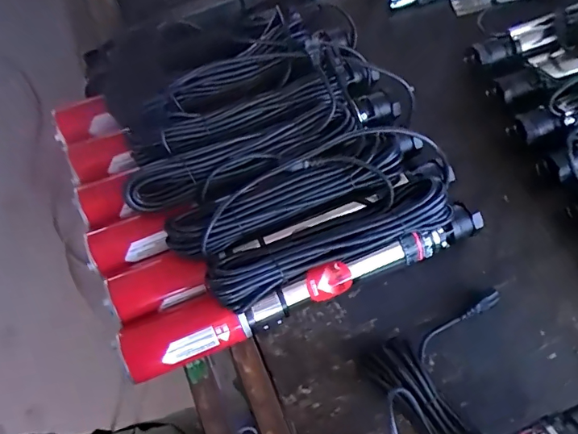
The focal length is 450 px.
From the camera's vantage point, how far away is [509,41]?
77.8 centimetres

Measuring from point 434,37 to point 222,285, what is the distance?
67.0 centimetres

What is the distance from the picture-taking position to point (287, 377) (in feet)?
2.02

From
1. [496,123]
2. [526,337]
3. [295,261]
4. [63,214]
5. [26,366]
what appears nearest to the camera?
[295,261]

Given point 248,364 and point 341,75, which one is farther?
point 341,75

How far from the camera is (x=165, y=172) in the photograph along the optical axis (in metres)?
0.60

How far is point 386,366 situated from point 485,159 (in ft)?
1.24

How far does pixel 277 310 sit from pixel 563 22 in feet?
2.23

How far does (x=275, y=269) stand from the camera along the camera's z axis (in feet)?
1.84

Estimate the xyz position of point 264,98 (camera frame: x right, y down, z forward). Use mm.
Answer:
(-39, -184, 693)

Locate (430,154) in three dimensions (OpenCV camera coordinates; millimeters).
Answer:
(228, -100, 719)

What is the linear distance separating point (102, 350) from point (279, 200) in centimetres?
138.3

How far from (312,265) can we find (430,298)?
0.20 meters

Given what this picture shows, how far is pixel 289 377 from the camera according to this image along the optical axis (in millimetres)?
615

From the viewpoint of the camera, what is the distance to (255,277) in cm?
55.5

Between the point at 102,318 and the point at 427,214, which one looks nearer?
the point at 427,214

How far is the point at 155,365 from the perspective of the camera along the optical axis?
0.58m

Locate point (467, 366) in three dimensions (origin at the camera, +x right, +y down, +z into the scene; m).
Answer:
(0.246, 0.206, 0.618)

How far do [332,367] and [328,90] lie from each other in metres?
0.40

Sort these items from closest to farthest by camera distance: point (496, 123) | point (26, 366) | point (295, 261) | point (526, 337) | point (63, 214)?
point (295, 261) < point (526, 337) < point (496, 123) < point (63, 214) < point (26, 366)

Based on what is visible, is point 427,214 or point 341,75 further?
point 341,75

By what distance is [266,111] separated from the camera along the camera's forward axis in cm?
67.1

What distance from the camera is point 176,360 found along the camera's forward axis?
1.888 feet
